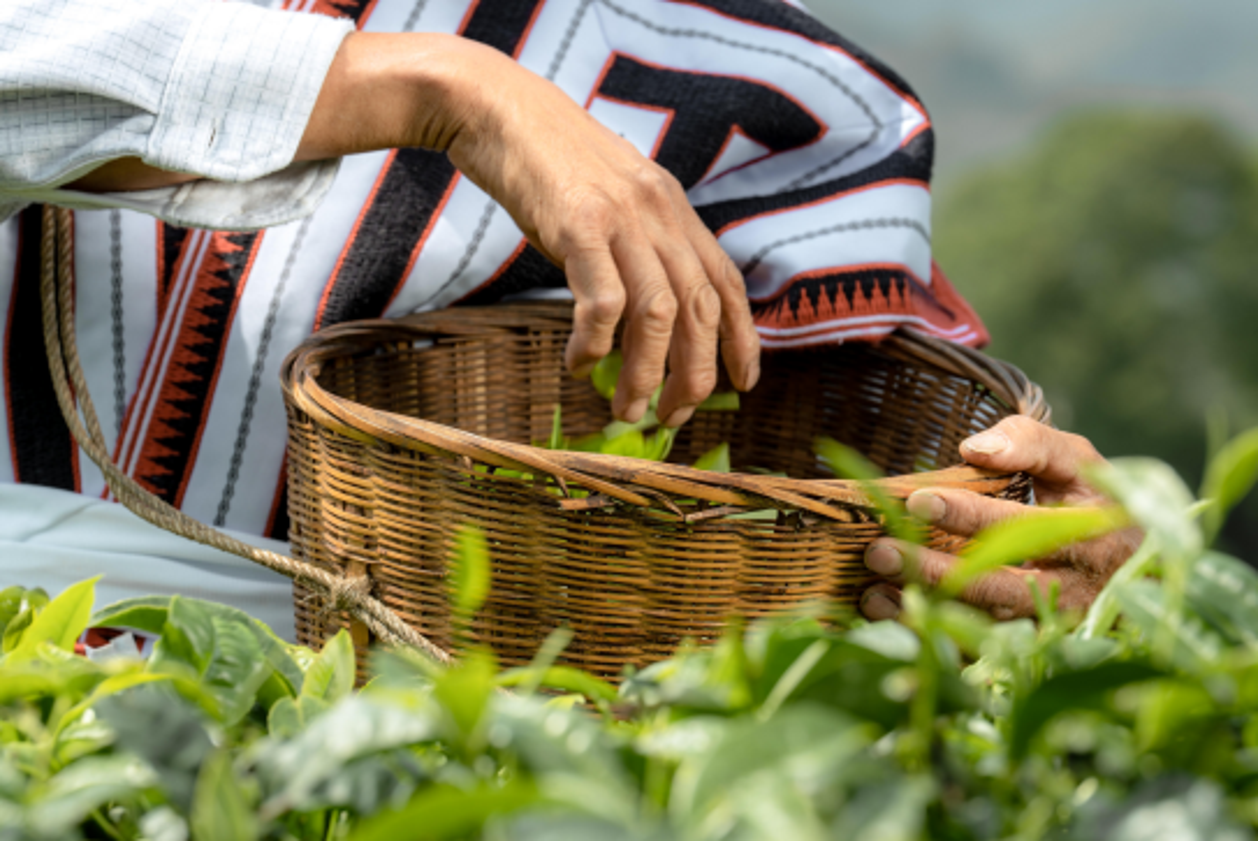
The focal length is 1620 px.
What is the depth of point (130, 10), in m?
0.600
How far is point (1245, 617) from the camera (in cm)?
38.1
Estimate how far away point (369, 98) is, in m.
0.638
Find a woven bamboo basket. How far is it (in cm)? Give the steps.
Location: (603, 513)
Edge pixels: (290, 492), (1020, 478)
Size in pixels = √((1020 − 290)² + (492 − 478)²) = 730 px
Actual size ≈ 28.0 cm
Distance from the camera = focal length × actual size / size in pixels = 1620 × 28.0 / 730 = 62.1 cm
